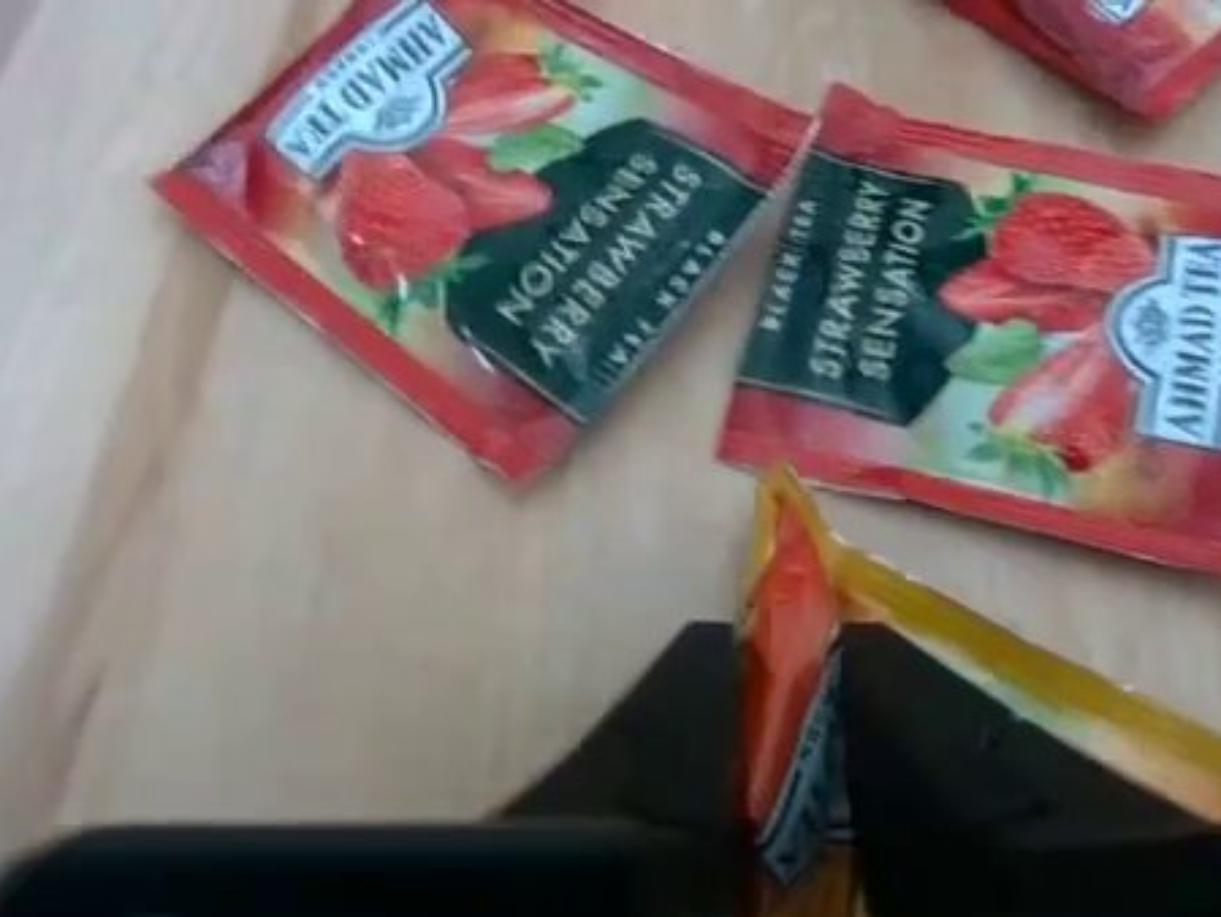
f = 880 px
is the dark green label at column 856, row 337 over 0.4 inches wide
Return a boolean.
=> true
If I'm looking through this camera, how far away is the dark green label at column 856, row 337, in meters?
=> Somewhere near 0.103 meters.
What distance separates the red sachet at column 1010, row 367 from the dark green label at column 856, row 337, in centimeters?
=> Estimated: 1.8 centimeters.
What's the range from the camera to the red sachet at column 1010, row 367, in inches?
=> Close to 4.0 inches.
